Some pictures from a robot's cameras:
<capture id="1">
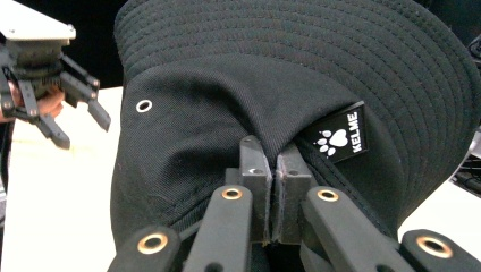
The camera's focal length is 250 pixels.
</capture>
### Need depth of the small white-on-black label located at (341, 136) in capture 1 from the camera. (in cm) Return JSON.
{"estimate_cm": 9.6}

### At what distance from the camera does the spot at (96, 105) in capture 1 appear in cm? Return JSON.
{"estimate_cm": 31.7}

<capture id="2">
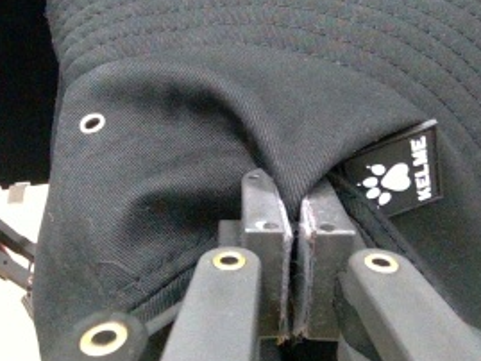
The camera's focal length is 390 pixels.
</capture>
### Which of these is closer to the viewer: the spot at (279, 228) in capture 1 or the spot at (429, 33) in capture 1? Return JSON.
{"estimate": "spot at (279, 228) in capture 1"}

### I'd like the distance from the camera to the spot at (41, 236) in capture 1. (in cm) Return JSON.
{"estimate_cm": 27.3}

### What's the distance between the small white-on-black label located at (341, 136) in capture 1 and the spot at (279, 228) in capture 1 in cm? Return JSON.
{"estimate_cm": 4.3}

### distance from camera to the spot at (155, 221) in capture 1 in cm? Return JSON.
{"estimate_cm": 8.2}

